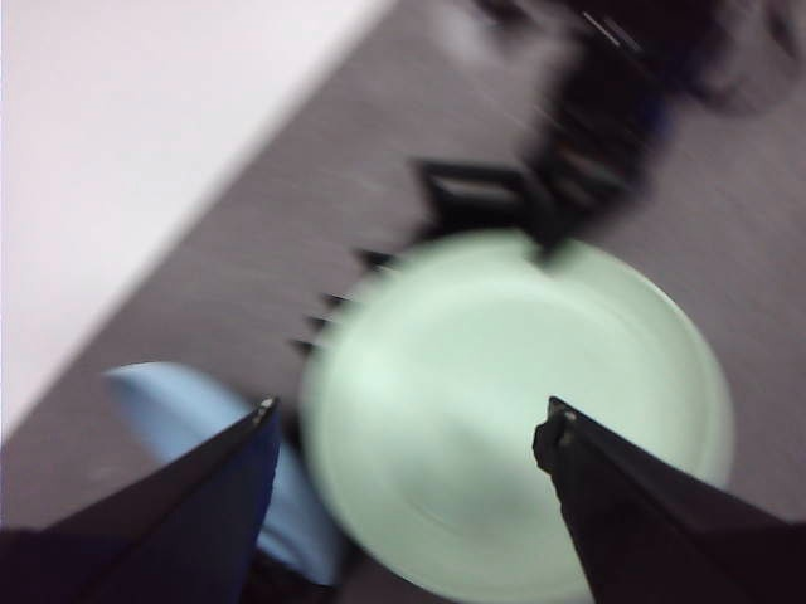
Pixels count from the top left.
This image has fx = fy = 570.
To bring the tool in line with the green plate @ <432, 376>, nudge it right.
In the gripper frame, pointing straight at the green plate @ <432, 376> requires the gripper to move down.
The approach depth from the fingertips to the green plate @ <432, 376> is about 0.189 meters.
